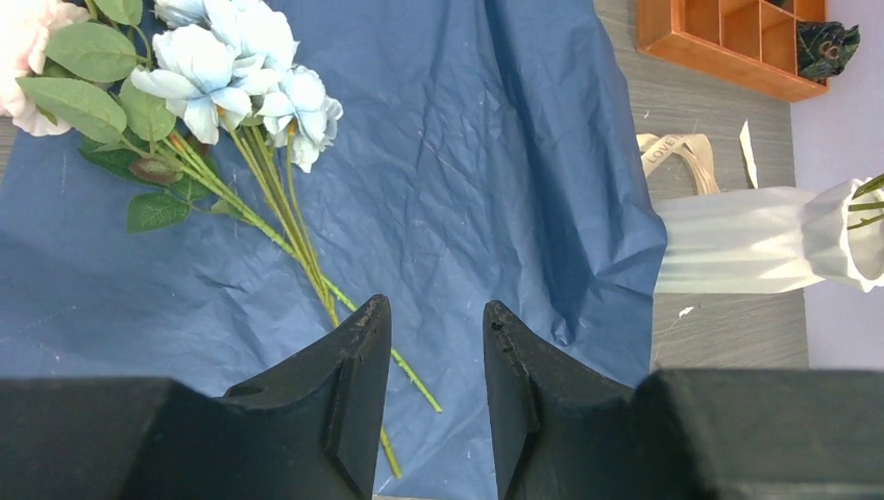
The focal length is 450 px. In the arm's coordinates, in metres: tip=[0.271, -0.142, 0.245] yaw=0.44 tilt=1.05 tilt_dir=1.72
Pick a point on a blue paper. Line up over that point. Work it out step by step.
Blue paper: at (473, 195)
Going straight down, the gripper lands at: (305, 303)
Gap right in the picture ≈ 0.151 m
Gap up in the picture ≈ 0.102 m
Picture right, in the arm's axes = (cos(yaw), sin(yaw)) = (cos(0.44), sin(0.44)) = (0.905, 0.426)
Picture up, in the arm's axes = (-sin(yaw), cos(yaw)) = (-0.426, 0.905)
Move = gap right · picture right + gap up · picture up = 0.151 · (0.905, 0.426) + 0.102 · (-0.426, 0.905) = (0.093, 0.157) m
New position = tip + move = (0.271, -0.142) + (0.093, 0.157) = (0.364, 0.015) m
Length of the move = √(0.093² + 0.157²) = 0.182 m
Lined up before the move (within 0.02 m)? 0.182 ≥ 0.02, so no
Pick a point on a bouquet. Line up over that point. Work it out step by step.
Bouquet: at (200, 85)
Going straight down, the gripper lands at: (305, 303)
Gap right in the picture ≈ -0.077 m
Gap up in the picture ≈ 0.127 m
Picture right, in the arm's axes = (cos(yaw), sin(yaw)) = (cos(0.44), sin(0.44)) = (0.905, 0.426)
Picture up, in the arm's axes = (-sin(yaw), cos(yaw)) = (-0.426, 0.905)
Move = gap right · picture right + gap up · picture up = -0.077 · (0.905, 0.426) + 0.127 · (-0.426, 0.905) = (-0.124, 0.082) m
New position = tip + move = (0.271, -0.142) + (-0.124, 0.082) = (0.147, -0.060) m
Length of the move = √((-0.124)² + 0.082²) = 0.149 m
Lined up before the move (within 0.02 m)? 0.149 ≥ 0.02, so no
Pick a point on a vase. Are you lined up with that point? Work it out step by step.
Vase: at (759, 240)
Going straight down, the gripper lands at: (305, 303)
Gap right in the picture ≈ 0.256 m
Gap up in the picture ≈ 0.043 m
Picture right, in the arm's axes = (cos(yaw), sin(yaw)) = (cos(0.44), sin(0.44)) = (0.905, 0.426)
Picture up, in the arm's axes = (-sin(yaw), cos(yaw)) = (-0.426, 0.905)
Move = gap right · picture right + gap up · picture up = 0.256 · (0.905, 0.426) + 0.043 · (-0.426, 0.905) = (0.213, 0.148) m
New position = tip + move = (0.271, -0.142) + (0.213, 0.148) = (0.484, 0.006) m
Length of the move = √(0.213² + 0.148²) = 0.259 m
Lined up (within 0.02 m)? 0.259 ≥ 0.02, so no
